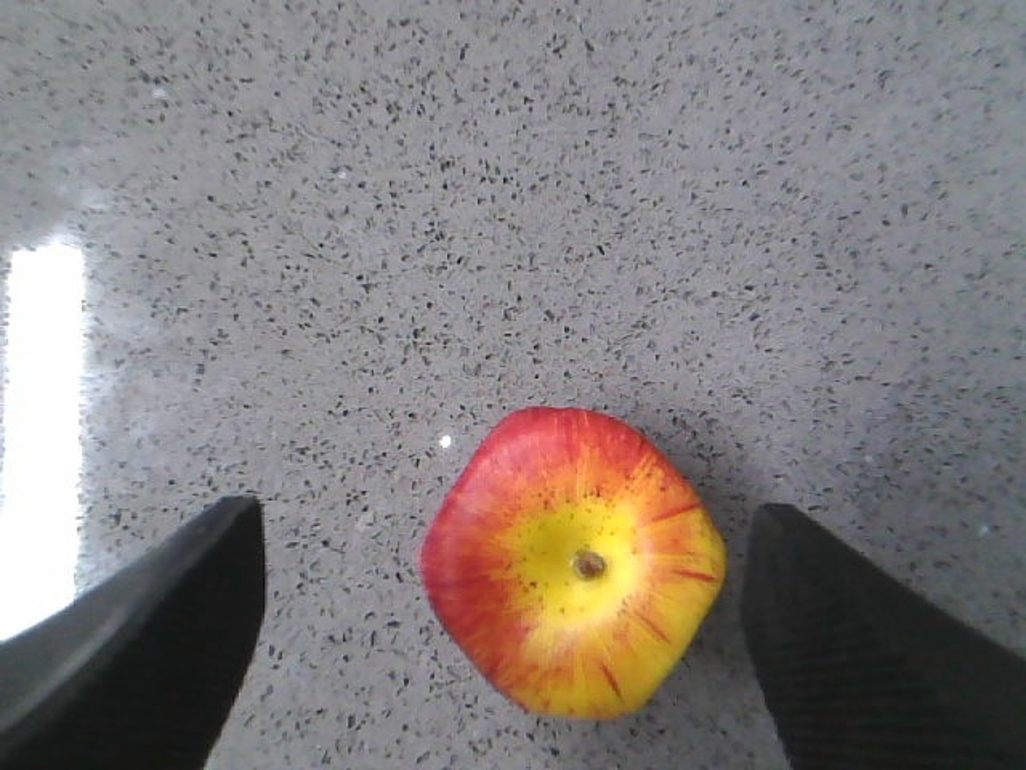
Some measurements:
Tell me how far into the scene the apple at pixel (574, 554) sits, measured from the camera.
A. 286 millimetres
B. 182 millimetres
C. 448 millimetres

B.

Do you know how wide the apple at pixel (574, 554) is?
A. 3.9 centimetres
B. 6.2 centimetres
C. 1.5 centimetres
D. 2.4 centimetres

B.

